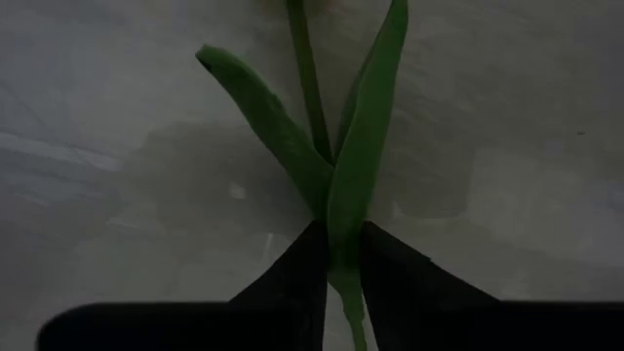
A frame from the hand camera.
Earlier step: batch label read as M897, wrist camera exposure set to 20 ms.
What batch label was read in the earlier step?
M897
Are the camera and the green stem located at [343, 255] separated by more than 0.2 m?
Nope
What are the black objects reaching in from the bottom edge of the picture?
They are the fingers of a gripper.
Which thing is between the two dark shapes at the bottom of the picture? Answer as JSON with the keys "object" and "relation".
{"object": "green leafy stem", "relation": "between the two dark shapes"}
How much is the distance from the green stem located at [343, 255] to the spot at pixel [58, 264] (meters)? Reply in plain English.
The distance separating the green stem located at [343, 255] and the spot at pixel [58, 264] is roughly 0.104 m.
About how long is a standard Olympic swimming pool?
A standard Olympic swimming pool is 50 metres long.
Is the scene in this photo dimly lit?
Yes, it is dim.
